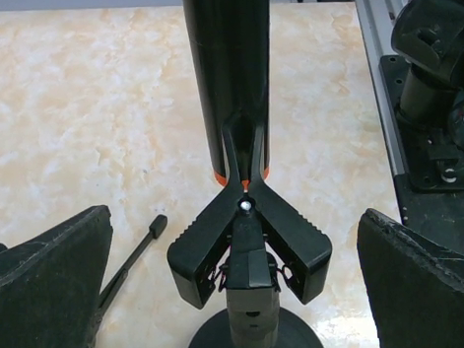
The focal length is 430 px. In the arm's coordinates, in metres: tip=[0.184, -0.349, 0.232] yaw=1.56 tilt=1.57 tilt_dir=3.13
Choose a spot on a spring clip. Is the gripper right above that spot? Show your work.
Spring clip: pixel (249, 248)
Spot straight below the gripper: (229, 219)
Error right in the image ~ 0.007 m
Error up in the image ~ -0.015 m
Image right, in the arm's axes = (cos(yaw), sin(yaw)) = (cos(1.56), sin(1.56)) = (0.011, 1.000)
Image up, in the arm's axes = (-sin(yaw), cos(yaw)) = (-1.000, 0.011)
Move = error right * image right + error up * image up = 0.007 * (0.011, 1.000) + (-0.015) * (-1.000, 0.011) = (0.015, 0.007) m
Goal = tip + move = (0.184, -0.349) + (0.015, 0.007) = (0.199, -0.342) m
Length of the move = sqrt(0.015**2 + 0.007**2) = 0.017 m
Lined up (within 0.02 m)? 0.017 < 0.02, so yes
